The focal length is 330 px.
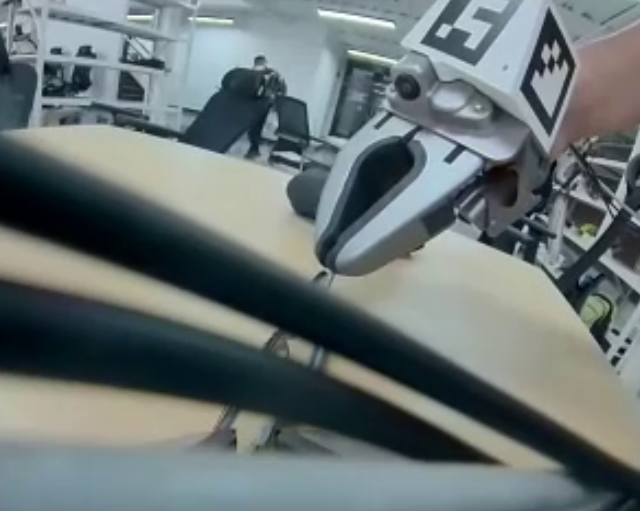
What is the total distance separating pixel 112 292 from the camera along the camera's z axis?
177 mm

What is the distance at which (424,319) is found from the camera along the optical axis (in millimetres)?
277

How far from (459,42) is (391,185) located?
98mm

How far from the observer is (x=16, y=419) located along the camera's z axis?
0.09m

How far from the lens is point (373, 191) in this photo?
0.742ft

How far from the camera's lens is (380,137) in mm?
216

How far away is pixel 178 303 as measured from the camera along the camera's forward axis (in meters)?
0.19

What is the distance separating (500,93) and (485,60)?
0.02 meters

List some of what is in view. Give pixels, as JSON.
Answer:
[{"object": "glasses", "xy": [246, 428]}]

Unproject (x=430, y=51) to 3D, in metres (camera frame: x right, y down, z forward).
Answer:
(0.068, -0.118, 0.179)

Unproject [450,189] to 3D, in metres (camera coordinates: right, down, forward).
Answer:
(0.070, -0.035, 0.177)

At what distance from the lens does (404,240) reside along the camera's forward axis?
0.19 meters

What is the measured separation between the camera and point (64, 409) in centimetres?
10.1
